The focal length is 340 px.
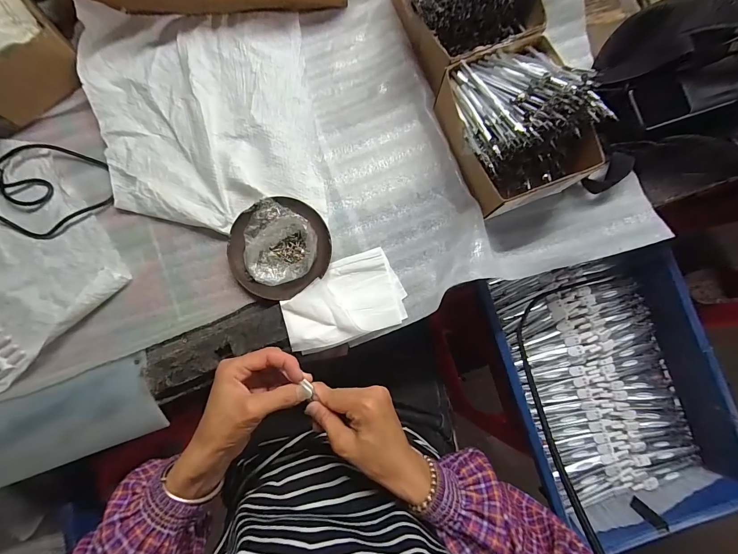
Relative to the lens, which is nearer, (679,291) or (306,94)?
(306,94)

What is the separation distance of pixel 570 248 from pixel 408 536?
1.132 feet

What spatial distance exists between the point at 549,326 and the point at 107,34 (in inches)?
27.94

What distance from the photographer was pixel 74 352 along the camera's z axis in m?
0.39

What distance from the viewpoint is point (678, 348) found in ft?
1.68

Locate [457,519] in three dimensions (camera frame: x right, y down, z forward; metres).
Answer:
(0.081, 0.222, 0.308)

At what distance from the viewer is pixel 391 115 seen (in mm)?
419

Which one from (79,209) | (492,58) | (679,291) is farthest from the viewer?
(679,291)

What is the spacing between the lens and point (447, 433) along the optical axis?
20.25 inches

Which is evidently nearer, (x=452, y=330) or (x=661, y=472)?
(x=661, y=472)

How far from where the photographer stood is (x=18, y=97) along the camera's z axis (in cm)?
38.0

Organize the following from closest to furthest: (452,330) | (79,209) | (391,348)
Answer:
(79,209) → (391,348) → (452,330)

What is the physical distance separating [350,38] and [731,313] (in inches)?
52.86

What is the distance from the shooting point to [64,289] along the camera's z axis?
1.287 ft

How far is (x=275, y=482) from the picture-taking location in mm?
378

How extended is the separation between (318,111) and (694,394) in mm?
680

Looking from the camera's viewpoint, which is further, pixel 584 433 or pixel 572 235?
pixel 584 433

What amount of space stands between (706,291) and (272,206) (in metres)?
1.23

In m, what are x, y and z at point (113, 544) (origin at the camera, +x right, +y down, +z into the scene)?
(-0.212, 0.222, 0.279)

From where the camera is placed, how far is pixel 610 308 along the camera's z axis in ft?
1.74

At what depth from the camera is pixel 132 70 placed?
400mm

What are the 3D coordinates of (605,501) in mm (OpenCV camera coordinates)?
(355, 336, 504)

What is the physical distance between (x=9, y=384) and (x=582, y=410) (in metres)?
0.76
